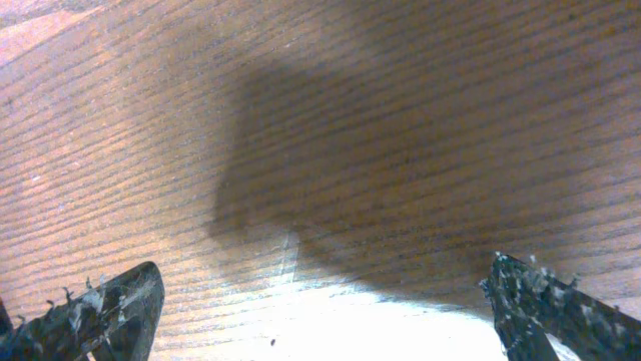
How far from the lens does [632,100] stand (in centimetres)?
8.7

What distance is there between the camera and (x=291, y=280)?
116 mm

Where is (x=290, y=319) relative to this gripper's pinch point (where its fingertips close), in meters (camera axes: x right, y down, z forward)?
(-0.009, 0.016, 0.022)

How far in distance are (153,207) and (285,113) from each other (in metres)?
0.07

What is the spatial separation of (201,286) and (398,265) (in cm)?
7.5

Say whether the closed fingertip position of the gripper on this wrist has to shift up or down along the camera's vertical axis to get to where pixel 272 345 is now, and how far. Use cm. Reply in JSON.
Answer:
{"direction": "down", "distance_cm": 2.7}

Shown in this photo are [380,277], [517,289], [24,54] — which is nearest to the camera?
[517,289]

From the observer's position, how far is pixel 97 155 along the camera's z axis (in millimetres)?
133

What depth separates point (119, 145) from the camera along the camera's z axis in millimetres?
130

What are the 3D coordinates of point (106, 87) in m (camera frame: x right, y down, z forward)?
(-0.085, -0.037, 0.129)

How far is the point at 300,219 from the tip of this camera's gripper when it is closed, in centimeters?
2.8

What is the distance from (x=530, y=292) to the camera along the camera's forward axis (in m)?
0.08

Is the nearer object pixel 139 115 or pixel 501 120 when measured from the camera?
pixel 501 120

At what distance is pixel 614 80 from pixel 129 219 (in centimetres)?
16.9

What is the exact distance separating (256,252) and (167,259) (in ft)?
0.13

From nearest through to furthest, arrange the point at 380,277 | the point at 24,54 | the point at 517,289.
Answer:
the point at 517,289, the point at 380,277, the point at 24,54

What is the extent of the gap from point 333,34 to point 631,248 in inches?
4.20

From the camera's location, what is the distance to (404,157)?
0.338 feet

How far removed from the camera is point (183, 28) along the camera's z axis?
0.12m

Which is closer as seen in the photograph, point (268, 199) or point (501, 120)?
point (501, 120)

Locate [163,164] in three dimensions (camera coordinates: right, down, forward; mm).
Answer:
(-60, -6, 125)

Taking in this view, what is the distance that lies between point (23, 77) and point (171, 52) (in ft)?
0.25

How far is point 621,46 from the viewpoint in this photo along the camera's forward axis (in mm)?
87

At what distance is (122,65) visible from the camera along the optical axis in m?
0.13

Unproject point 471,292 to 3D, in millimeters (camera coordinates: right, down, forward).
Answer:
(48, 35, 101)

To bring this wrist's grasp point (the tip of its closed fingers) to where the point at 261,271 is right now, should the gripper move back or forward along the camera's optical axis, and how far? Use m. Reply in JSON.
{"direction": "forward", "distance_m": 0.024}
